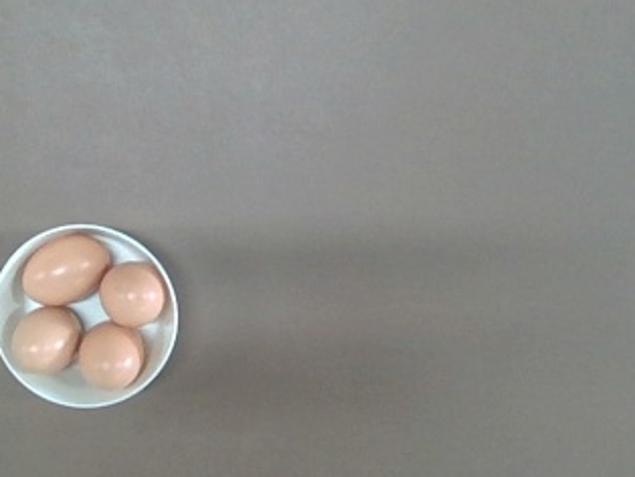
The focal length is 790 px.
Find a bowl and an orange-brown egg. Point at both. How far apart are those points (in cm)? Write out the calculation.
Bowl: at (65, 387), depth ≈ 50.7 cm
Orange-brown egg: at (132, 290), depth ≈ 49.0 cm
Difference across the image ≈ 7.8 cm
Depth difference = 50.7 − 49.0 = 1.7 cm
Distance = √(difference across the image² + depth difference²) = √(7.8² + 1.7²) = 8.0 cm
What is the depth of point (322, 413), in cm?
54.7
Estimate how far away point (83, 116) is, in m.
0.526
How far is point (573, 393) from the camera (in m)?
0.544
